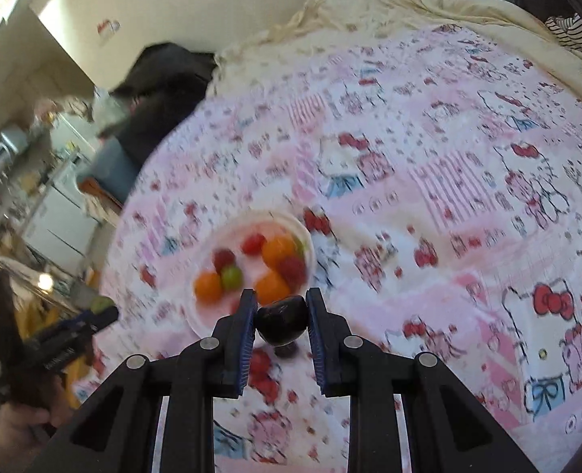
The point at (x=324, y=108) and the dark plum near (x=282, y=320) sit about 455 millimetres from each other.
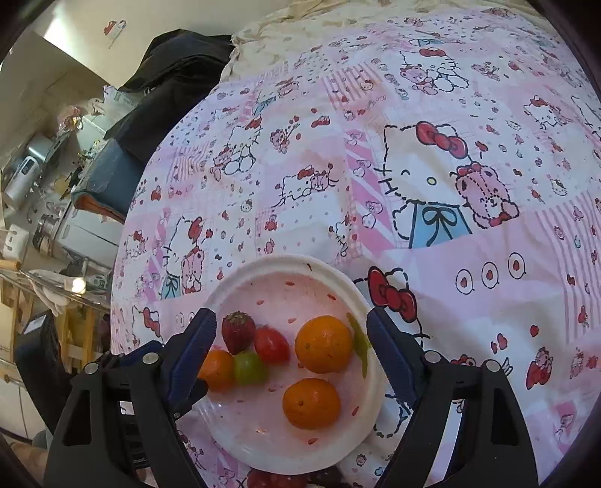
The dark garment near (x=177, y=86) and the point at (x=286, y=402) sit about 1001 millimetres from each other.
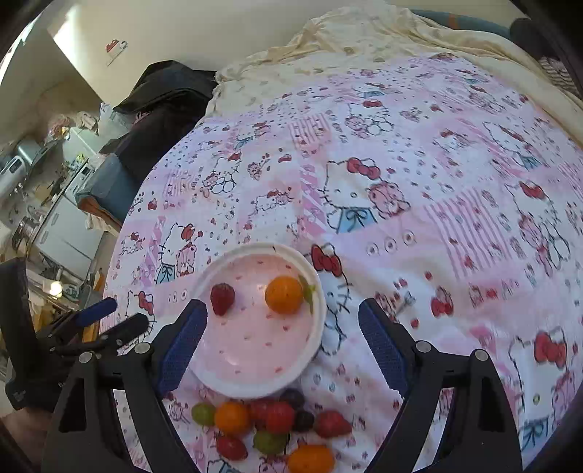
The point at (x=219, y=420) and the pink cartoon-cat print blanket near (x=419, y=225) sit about 309 millimetres from each other.
